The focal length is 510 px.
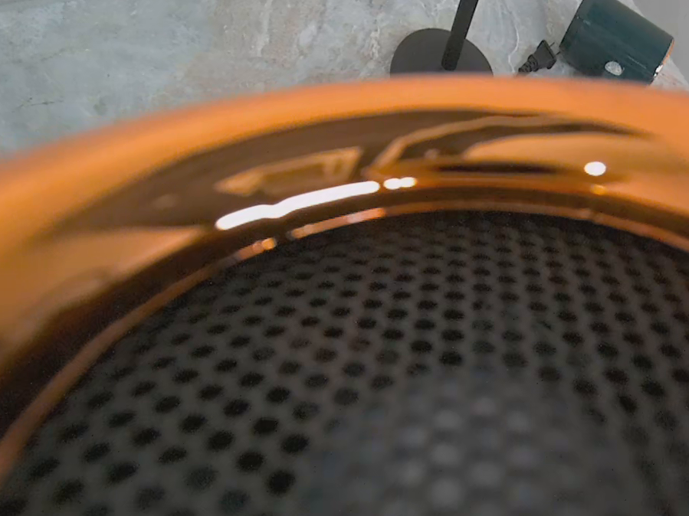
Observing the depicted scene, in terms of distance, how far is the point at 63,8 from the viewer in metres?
0.54

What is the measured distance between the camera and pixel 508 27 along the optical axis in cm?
60.4

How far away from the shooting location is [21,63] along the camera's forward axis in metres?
0.52

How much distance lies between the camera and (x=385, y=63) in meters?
0.56

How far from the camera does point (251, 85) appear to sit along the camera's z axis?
531 mm

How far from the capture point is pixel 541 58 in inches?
23.03

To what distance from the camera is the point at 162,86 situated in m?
0.52

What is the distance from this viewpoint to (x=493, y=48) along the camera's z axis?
0.59 m

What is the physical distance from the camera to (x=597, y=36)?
55.3 centimetres
